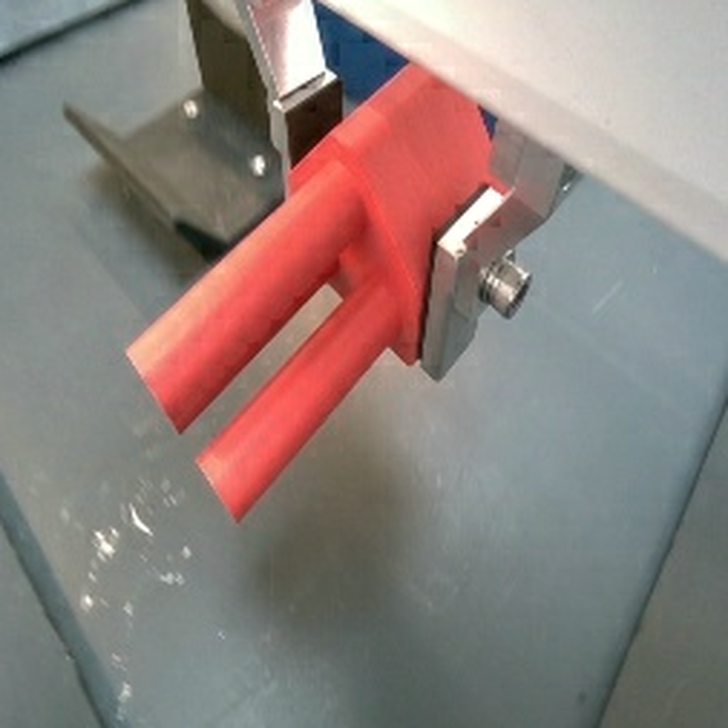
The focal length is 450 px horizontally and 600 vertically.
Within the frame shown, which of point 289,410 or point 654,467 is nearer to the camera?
point 289,410

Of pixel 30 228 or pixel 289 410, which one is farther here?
pixel 30 228

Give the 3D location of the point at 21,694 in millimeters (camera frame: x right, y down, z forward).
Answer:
(-115, 83, 147)

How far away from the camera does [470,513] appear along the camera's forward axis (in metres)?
0.20

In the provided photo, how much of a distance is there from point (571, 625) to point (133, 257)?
0.895ft

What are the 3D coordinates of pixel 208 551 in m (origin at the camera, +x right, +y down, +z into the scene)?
(-0.067, 0.061, 0.191)

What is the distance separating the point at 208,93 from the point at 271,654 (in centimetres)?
30.0

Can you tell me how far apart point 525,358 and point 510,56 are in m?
0.18

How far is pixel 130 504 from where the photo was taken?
0.20 m

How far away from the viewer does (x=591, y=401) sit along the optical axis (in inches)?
9.01

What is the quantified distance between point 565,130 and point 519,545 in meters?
0.16

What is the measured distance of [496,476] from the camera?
0.688 ft

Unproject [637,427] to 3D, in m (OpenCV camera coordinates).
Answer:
(0.135, 0.023, 0.223)

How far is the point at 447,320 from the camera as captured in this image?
120 mm

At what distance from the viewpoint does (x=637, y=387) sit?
0.23m

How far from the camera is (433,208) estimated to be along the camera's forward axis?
0.417 feet

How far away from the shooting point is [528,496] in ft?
0.67

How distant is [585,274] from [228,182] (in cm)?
22.7

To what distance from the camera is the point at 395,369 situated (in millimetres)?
236

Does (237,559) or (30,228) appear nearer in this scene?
(237,559)

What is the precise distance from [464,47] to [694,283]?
0.26 metres

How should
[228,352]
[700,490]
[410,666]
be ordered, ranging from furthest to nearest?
[700,490] > [410,666] > [228,352]

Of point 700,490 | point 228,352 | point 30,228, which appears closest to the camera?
point 228,352
